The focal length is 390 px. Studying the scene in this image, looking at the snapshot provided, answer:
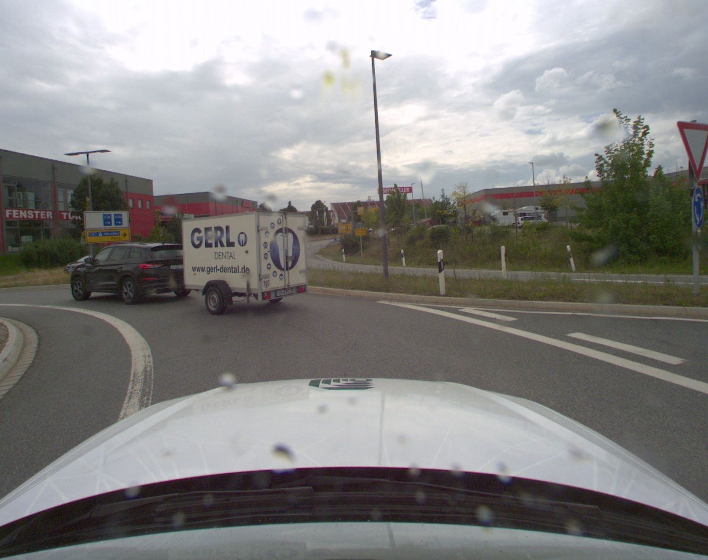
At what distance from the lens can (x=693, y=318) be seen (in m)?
6.27

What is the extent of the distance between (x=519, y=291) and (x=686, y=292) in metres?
2.81

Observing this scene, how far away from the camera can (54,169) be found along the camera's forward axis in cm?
4361

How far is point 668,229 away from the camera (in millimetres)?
16388

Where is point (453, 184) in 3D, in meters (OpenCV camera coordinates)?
(7.15, -6.83, 27.87)

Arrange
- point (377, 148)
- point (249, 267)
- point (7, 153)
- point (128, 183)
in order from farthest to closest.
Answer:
1. point (128, 183)
2. point (7, 153)
3. point (377, 148)
4. point (249, 267)

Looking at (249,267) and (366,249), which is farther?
(366,249)

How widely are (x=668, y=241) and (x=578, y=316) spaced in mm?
13784

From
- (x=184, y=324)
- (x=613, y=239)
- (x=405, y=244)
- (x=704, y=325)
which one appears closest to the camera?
(x=704, y=325)

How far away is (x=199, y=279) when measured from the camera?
8.73 meters

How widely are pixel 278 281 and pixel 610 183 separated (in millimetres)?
17852

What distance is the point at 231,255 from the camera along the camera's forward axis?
8.05 metres

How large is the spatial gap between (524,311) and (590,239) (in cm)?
1445

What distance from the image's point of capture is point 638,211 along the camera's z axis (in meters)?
17.3

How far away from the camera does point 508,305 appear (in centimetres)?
776

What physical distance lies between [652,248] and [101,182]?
5000 centimetres

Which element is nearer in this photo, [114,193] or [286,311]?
[286,311]

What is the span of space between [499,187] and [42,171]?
71.0 metres

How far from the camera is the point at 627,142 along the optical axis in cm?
1835

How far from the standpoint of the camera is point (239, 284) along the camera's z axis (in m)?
7.95

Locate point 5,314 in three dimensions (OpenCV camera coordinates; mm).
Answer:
(-8729, 841, 9440)

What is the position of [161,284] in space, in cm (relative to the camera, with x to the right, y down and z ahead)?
(-489, 10, 968)

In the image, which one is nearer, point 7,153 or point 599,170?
point 599,170
